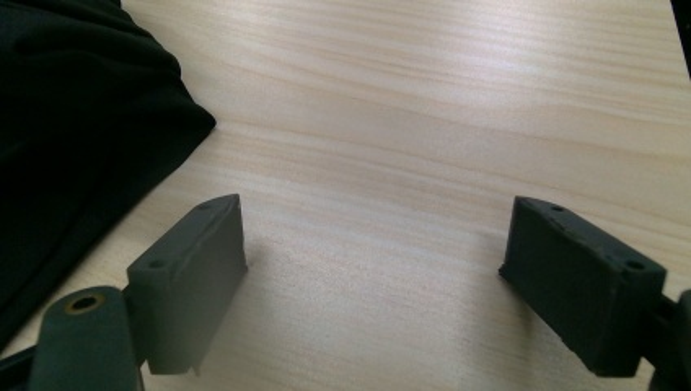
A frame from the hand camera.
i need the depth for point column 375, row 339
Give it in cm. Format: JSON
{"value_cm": 9.7}

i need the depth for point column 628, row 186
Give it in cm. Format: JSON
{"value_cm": 12.3}

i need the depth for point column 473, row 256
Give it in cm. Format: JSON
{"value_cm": 11.0}

